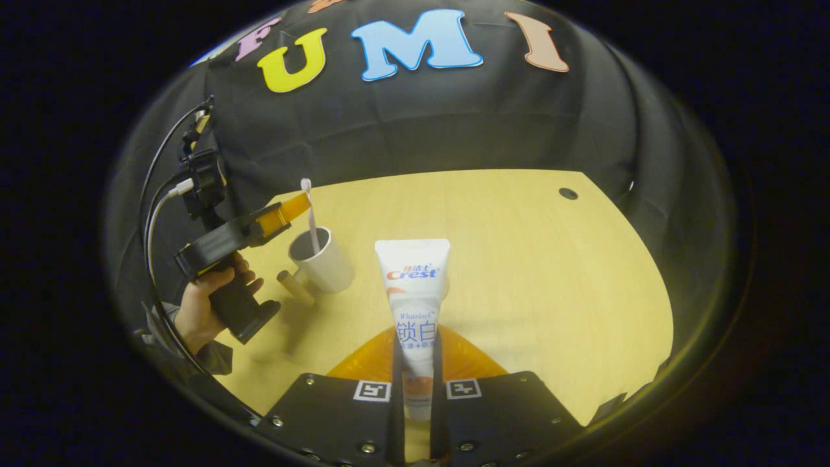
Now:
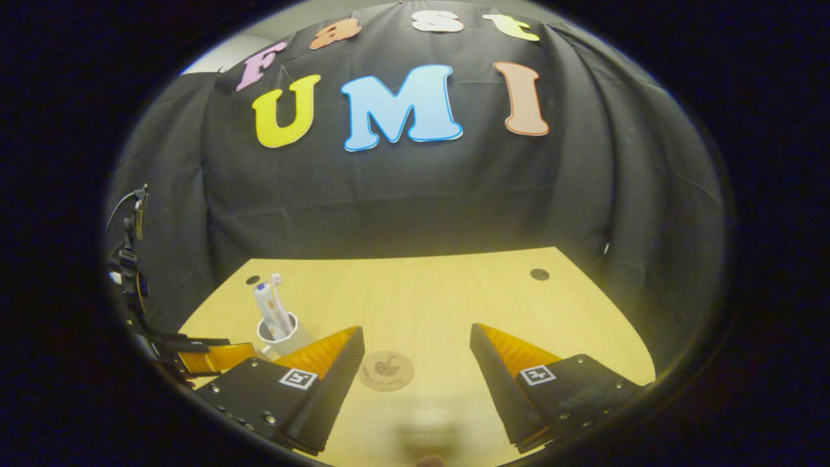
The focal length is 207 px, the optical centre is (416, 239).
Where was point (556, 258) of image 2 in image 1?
[583, 181]
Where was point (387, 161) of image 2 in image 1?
[408, 86]
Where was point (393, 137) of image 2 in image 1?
[412, 66]
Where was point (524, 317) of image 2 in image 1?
[554, 231]
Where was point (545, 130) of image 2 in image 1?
[565, 68]
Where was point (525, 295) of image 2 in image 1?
[555, 211]
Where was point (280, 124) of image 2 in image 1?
[290, 72]
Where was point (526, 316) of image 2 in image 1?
[555, 230]
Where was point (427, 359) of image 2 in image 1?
[462, 265]
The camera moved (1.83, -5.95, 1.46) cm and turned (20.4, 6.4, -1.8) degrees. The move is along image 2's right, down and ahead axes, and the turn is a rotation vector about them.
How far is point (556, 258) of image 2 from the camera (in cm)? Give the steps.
Match in image 1: (583, 181)
Lens distortion: too large to triangulate
Depth by eye ≈ 52.9 cm
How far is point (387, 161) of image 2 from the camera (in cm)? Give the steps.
Match in image 1: (408, 86)
Lens distortion: too large to triangulate
Depth by eye ≈ 59.6 cm
